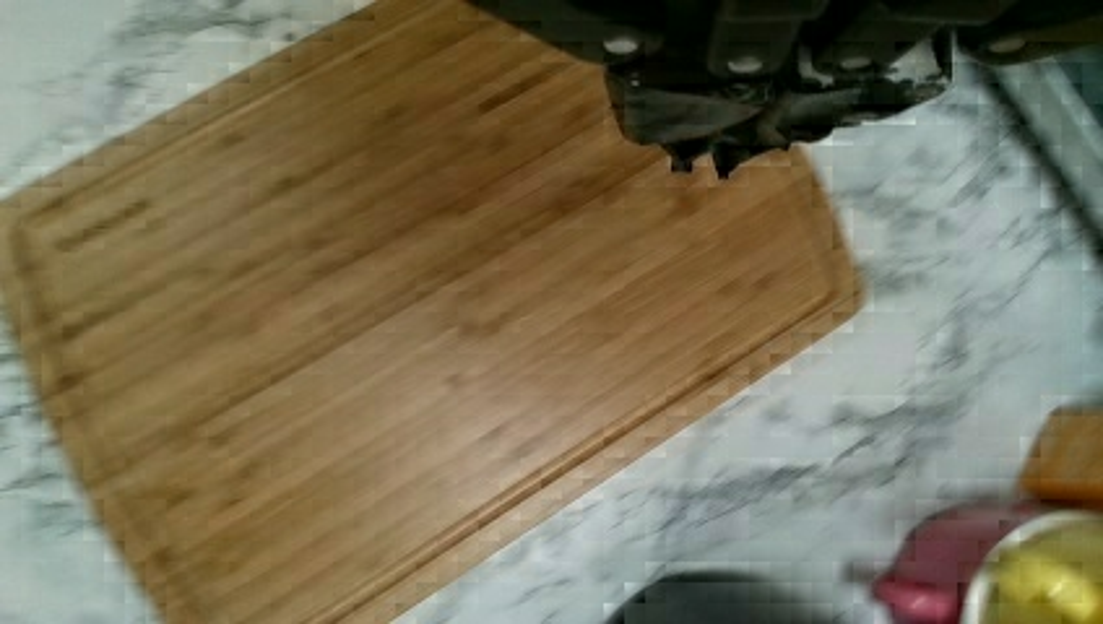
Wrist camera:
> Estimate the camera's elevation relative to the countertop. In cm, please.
44.9 cm.
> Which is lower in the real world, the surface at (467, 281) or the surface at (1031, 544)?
The surface at (467, 281).
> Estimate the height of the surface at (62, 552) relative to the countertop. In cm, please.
0.0 cm.
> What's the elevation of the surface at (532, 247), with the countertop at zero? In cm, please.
1.6 cm.
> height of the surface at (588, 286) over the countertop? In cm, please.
1.6 cm.
